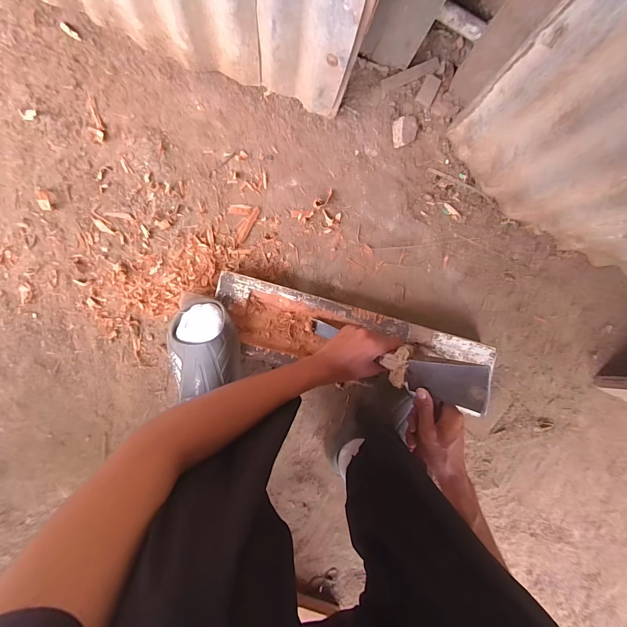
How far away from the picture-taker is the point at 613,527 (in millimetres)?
694

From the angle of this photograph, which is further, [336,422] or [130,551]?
[336,422]

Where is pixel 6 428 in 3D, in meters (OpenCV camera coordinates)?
(-0.544, 0.203, 0.581)

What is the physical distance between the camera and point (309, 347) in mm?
610

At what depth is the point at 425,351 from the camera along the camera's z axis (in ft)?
1.992

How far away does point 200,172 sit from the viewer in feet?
1.983

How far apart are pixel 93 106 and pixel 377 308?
2.076 ft

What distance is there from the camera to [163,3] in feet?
1.527

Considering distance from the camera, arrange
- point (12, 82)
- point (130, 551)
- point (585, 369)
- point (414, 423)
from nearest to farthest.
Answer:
point (130, 551) → point (414, 423) → point (12, 82) → point (585, 369)

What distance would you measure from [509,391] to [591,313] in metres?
0.240

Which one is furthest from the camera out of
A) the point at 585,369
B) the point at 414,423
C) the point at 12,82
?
the point at 585,369

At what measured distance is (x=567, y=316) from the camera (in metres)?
0.686

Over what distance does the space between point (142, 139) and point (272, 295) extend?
0.361m

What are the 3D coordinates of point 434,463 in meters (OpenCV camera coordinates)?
(0.167, 0.206, 0.453)

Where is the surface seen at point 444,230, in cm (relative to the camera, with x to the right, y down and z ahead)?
(27.0, -17.2, 67.6)

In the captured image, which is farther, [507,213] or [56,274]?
[507,213]

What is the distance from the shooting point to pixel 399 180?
26.06 inches

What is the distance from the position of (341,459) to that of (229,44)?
72.2cm

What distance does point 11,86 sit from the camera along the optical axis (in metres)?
0.555

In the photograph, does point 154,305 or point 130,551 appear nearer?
point 130,551

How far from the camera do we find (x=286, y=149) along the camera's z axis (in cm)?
62.1

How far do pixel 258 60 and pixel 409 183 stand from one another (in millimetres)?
346

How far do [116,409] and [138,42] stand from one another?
0.642m
